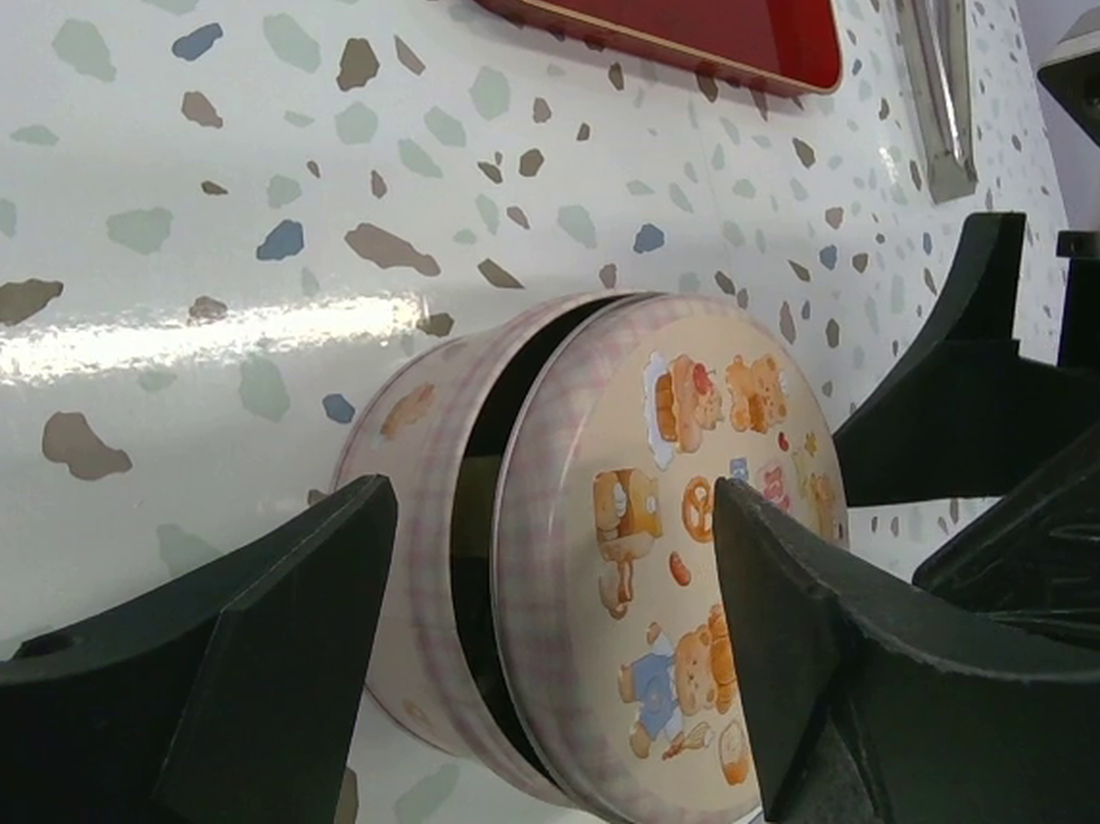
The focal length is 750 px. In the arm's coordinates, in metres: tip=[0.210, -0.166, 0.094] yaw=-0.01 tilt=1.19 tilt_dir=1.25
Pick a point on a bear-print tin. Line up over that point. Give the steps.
Bear-print tin: pixel (411, 438)
Spot straight below the gripper: (538, 494)
Error right in the image ≈ -0.009 m
Error up in the image ≈ 0.015 m
Image right, in the arm's axes = (cos(yaw), sin(yaw)) = (cos(-0.01), sin(-0.01)) = (1.000, -0.010)
Image up, in the arm's axes = (-sin(yaw), cos(yaw)) = (0.010, 1.000)
Move = error right * image right + error up * image up = -0.009 * (1.000, -0.010) + 0.015 * (0.010, 1.000) = (-0.009, 0.015) m
Target = tip + move = (0.210, -0.166) + (-0.009, 0.015) = (0.201, -0.151) m
Length of the move = sqrt((-0.009)^2 + 0.015^2) = 0.017 m
Lined up to begin with (within 0.02 m)? 0.017 < 0.02, so yes
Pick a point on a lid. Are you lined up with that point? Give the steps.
Lid: pixel (670, 396)
Spot straight below the gripper: (538, 494)
Error right in the image ≈ 0.037 m
Error up in the image ≈ 0.024 m
Image right, in the arm's axes = (cos(yaw), sin(yaw)) = (cos(-0.01), sin(-0.01)) = (1.000, -0.010)
Image up, in the arm's axes = (-sin(yaw), cos(yaw)) = (0.010, 1.000)
Move = error right * image right + error up * image up = 0.037 * (1.000, -0.010) + 0.024 * (0.010, 1.000) = (0.037, 0.024) m
Target = tip + move = (0.210, -0.166) + (0.037, 0.024) = (0.247, -0.142) m
Length of the move = sqrt(0.037^2 + 0.024^2) = 0.044 m
Lined up (within 0.02 m)? 0.044 >= 0.02, so no
